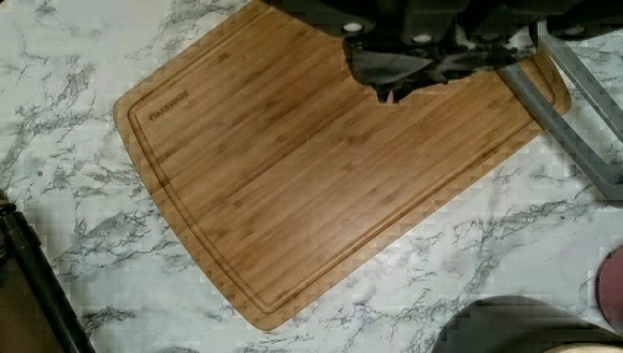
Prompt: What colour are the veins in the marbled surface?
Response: The veins are grey.

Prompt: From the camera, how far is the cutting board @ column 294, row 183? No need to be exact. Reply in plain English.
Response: 18 inches or so.

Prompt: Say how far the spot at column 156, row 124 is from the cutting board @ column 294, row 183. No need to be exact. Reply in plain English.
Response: My estimate is 6 inches.

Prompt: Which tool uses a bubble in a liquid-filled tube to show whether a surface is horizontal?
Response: A spirit level

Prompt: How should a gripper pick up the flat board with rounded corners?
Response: Grip it firmly by an edge, ideally after sliding it partly over the side of the counter, and keep it level while lifting.

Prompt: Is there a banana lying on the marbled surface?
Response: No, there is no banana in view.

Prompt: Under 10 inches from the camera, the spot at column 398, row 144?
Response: No

